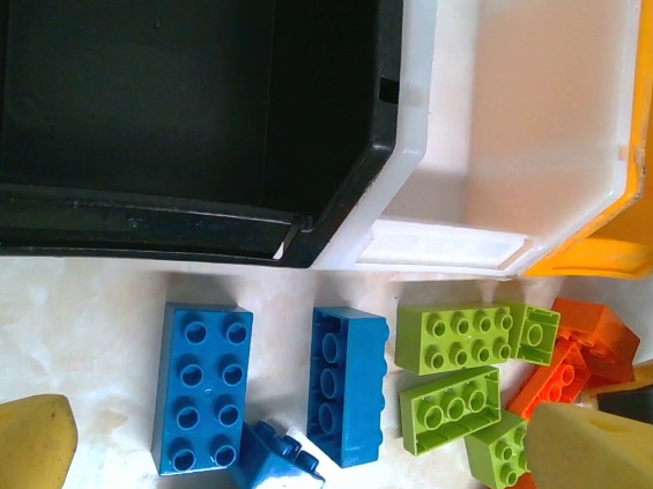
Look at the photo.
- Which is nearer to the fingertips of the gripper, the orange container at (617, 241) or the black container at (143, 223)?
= black container
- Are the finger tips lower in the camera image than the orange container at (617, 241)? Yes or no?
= Yes.
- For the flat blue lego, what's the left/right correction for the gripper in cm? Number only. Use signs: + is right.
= -3.7
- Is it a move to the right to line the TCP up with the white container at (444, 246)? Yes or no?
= Yes.
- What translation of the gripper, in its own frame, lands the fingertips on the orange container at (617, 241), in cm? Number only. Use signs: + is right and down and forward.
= (17.6, 3.1, 16.1)
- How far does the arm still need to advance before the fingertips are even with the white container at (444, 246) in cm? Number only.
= 11.2
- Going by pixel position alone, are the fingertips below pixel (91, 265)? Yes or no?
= Yes.
